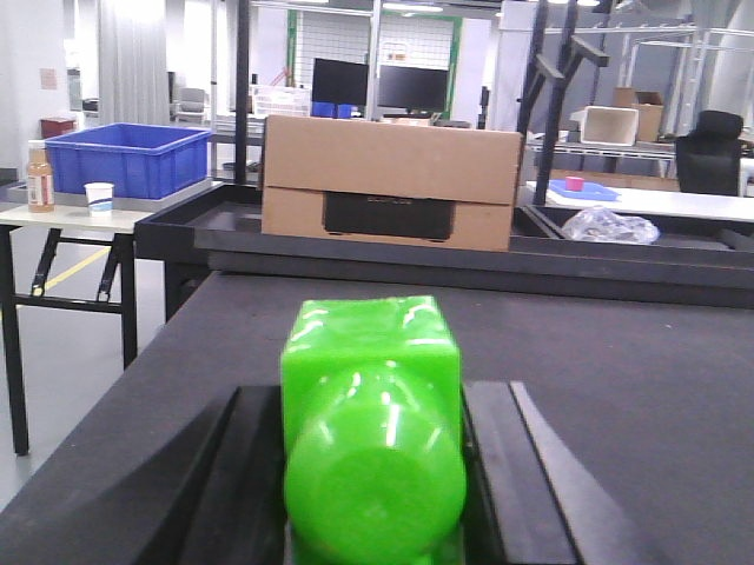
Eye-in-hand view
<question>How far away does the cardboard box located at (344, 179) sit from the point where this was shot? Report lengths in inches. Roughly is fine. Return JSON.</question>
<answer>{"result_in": 41}</answer>
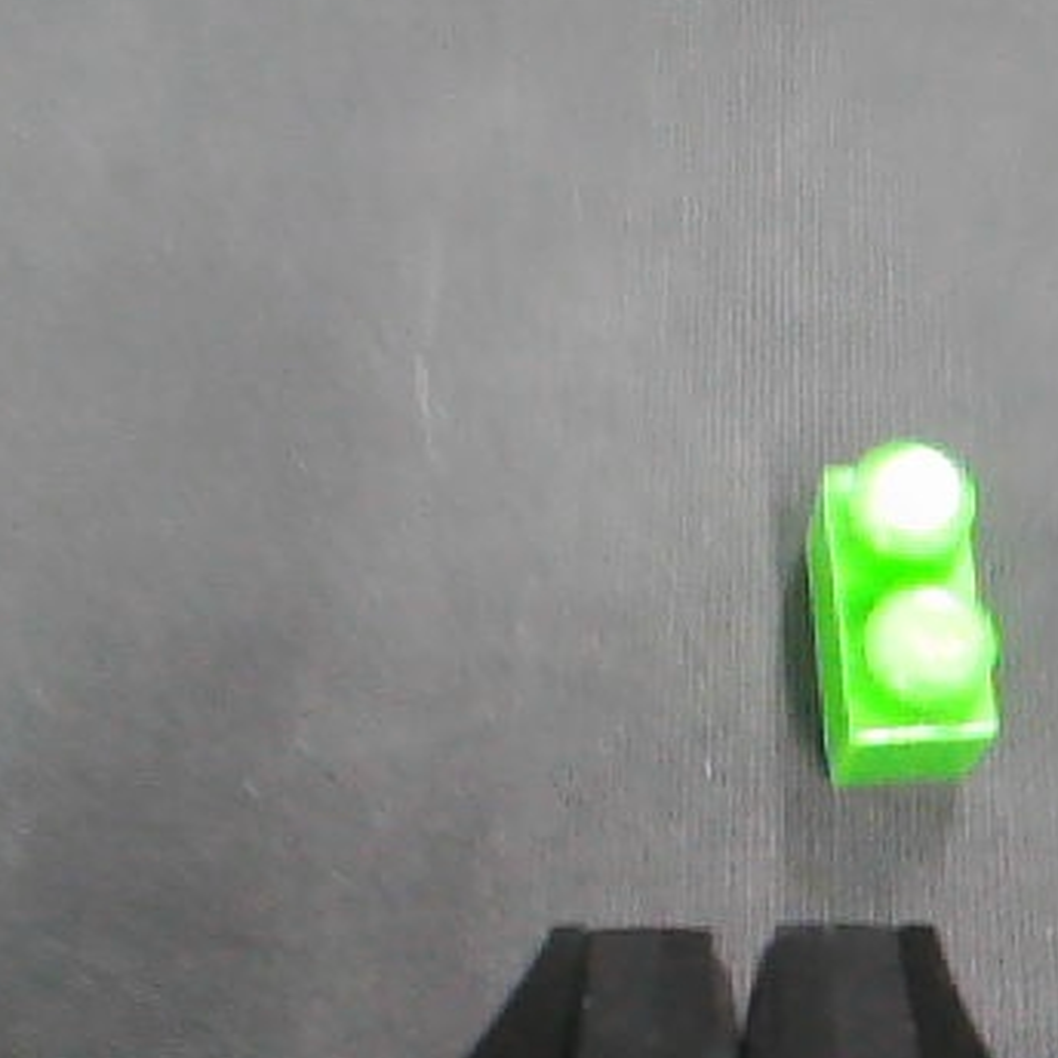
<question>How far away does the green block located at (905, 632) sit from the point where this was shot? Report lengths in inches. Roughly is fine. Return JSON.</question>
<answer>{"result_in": 12}</answer>
